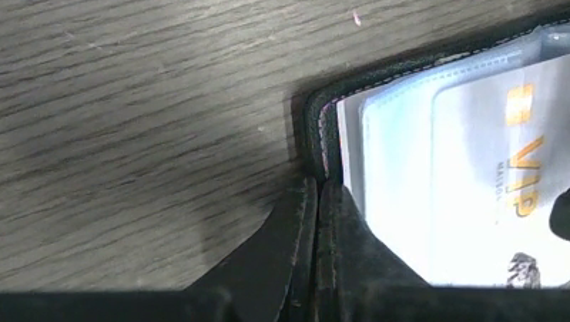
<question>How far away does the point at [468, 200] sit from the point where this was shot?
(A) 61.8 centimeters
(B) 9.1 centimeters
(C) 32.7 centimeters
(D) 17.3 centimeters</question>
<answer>D</answer>
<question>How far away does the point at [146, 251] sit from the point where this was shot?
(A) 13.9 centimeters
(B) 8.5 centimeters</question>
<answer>A</answer>
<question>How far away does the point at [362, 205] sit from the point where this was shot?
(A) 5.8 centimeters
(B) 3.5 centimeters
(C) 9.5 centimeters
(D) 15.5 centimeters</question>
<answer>D</answer>
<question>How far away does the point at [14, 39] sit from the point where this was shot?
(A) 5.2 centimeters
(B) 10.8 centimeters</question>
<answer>B</answer>
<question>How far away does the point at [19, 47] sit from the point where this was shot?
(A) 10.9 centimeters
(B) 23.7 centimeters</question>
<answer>A</answer>
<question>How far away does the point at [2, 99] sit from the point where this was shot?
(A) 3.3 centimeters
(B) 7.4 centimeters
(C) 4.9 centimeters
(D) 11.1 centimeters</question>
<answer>D</answer>
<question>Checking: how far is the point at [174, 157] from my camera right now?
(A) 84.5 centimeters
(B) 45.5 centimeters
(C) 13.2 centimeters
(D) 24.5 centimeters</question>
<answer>C</answer>
